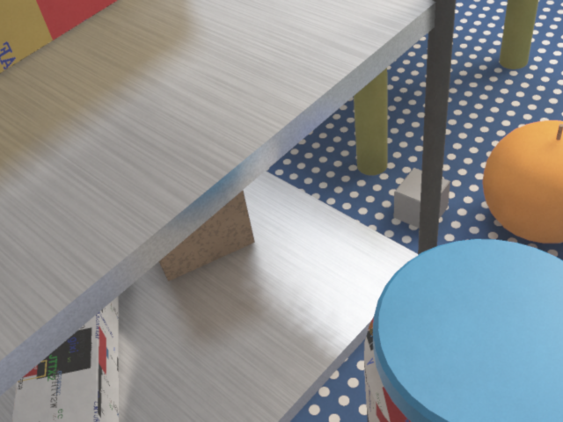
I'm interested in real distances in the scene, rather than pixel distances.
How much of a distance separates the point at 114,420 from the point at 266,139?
0.654 feet

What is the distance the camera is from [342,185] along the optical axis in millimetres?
483

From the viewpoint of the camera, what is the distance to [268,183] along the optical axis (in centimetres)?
47.7

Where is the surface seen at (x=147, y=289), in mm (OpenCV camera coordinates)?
(-85, 50, 425)

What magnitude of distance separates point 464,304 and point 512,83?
342 mm

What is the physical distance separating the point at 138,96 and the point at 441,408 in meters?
0.160

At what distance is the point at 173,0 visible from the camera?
0.313 m

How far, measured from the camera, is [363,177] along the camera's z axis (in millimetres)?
487

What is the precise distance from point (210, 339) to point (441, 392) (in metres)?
0.196

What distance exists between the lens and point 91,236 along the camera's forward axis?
0.216 metres

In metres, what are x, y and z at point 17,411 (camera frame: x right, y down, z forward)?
(-0.132, 0.100, 0.333)

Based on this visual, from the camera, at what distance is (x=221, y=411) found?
1.190 feet

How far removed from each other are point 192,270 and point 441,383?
9.19 inches

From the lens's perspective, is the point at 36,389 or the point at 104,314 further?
the point at 104,314

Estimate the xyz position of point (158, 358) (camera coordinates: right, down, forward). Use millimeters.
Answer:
(-71, 85, 389)

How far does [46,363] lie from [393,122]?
0.309 metres

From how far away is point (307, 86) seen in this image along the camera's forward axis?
0.841 feet

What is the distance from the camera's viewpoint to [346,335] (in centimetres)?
38.6

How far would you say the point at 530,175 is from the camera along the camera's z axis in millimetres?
387
